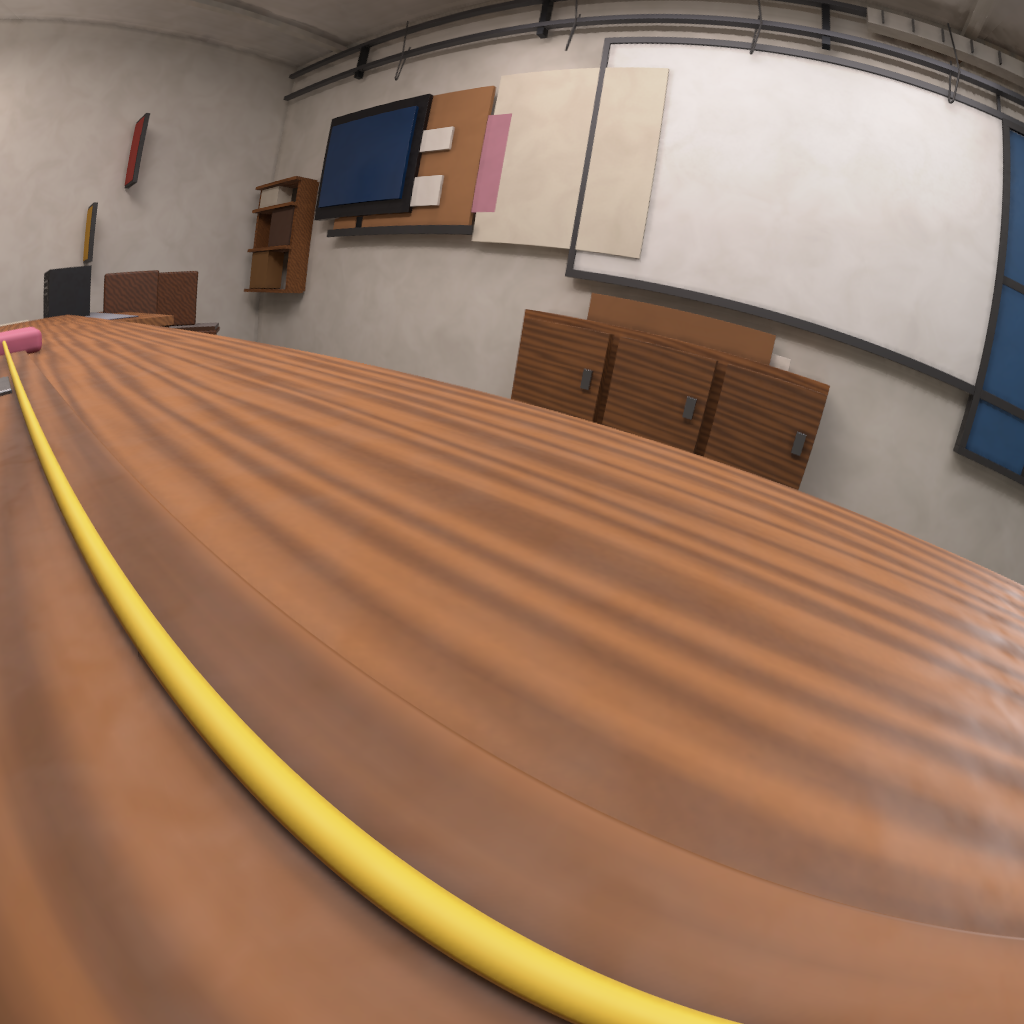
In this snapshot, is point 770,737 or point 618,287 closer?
point 770,737

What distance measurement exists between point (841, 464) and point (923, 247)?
1567 millimetres

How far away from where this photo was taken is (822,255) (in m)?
2.31

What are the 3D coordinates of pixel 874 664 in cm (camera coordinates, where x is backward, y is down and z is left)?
(-21.2, 8.6, -20.3)

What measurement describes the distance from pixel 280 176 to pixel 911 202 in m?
6.38

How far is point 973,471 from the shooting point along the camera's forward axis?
2.18 meters

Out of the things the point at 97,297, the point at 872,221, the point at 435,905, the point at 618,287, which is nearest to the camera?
the point at 435,905

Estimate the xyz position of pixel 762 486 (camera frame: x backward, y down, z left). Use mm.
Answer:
(-493, -28, -278)

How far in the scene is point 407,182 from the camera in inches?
139.96

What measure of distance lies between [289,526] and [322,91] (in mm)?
6452

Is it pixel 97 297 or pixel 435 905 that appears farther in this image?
pixel 97 297

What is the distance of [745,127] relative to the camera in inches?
88.17

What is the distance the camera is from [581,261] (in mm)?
3145

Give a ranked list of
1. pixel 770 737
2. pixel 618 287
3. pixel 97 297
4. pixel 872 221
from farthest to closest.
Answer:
pixel 97 297 > pixel 618 287 > pixel 872 221 > pixel 770 737

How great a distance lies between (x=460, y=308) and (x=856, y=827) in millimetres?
4207

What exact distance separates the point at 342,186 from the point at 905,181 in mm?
4743

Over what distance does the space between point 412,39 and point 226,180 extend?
267.6cm

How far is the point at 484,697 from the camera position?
170mm

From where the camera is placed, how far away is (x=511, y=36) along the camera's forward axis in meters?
2.78

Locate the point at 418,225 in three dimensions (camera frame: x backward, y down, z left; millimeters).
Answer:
(-3656, -2467, 805)

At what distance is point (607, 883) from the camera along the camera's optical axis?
7.4cm

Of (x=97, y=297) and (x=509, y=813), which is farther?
(x=97, y=297)

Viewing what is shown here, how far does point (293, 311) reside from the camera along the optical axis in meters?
4.99
